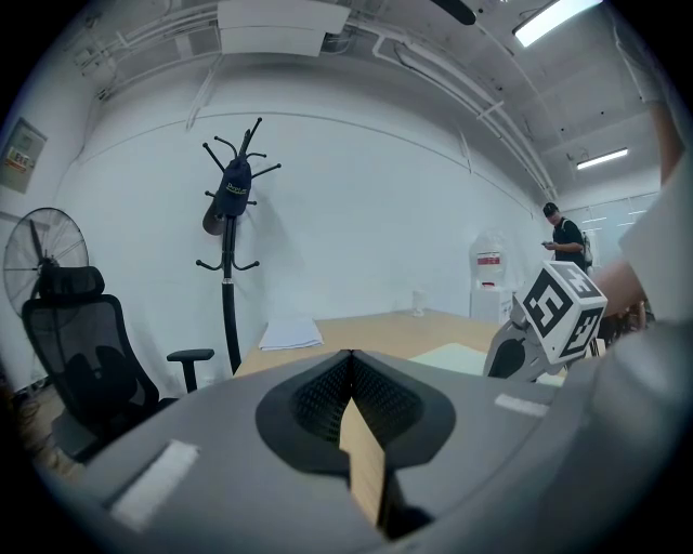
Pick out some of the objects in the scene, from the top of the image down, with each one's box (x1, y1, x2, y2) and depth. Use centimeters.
1. black coat rack: [196, 118, 282, 374], 52.5 cm
2. white paper stack: [259, 318, 323, 351], 58.9 cm

